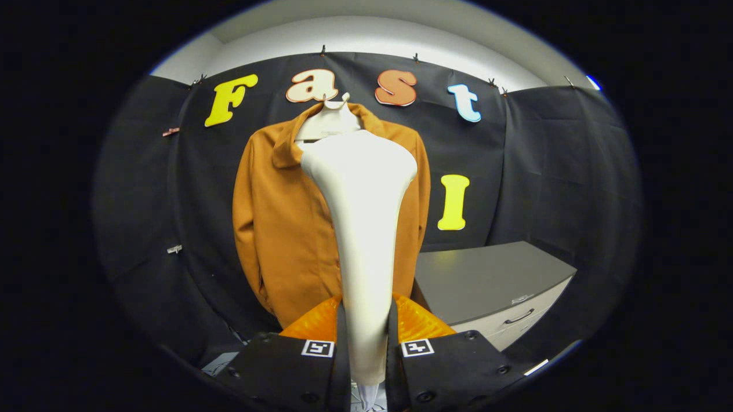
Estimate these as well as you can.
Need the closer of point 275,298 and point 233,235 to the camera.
point 275,298
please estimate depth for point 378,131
366 millimetres
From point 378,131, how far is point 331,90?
565 millimetres
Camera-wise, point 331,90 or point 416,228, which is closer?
point 416,228
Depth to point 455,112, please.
785 millimetres
